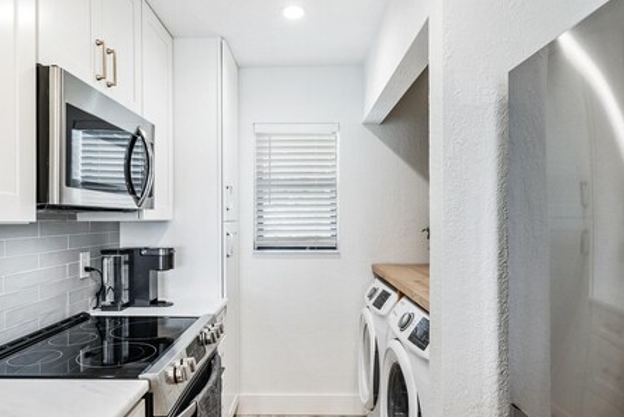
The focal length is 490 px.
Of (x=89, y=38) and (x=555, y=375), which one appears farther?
(x=89, y=38)

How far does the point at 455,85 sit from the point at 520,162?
0.29m

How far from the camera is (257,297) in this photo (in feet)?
11.6

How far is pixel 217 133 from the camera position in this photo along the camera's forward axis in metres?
2.87

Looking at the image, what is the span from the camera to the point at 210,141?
9.35 ft

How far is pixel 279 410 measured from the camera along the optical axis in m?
3.50

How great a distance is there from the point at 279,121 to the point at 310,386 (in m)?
1.90

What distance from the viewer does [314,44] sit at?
9.93ft

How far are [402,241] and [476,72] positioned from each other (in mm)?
2289

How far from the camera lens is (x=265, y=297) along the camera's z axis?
353 centimetres

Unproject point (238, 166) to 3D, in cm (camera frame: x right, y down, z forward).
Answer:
(-52, -30, 350)

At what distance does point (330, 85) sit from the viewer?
3508 millimetres

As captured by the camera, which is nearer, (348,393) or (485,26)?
(485,26)

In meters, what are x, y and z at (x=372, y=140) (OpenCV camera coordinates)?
(0.43, -0.49, 3.53)

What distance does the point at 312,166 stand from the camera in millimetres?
3540

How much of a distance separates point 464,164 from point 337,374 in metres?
2.55

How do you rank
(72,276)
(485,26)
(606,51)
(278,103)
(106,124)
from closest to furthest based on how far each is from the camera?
1. (606,51)
2. (485,26)
3. (106,124)
4. (72,276)
5. (278,103)

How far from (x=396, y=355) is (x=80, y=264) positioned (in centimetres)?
149

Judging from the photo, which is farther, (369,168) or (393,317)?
(369,168)

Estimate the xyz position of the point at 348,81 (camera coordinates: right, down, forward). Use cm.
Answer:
(26, -91, 350)

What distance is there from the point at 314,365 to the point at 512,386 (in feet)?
7.92

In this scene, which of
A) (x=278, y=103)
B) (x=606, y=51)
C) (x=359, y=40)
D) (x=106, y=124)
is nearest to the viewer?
(x=606, y=51)

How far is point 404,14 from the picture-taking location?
1.93 m
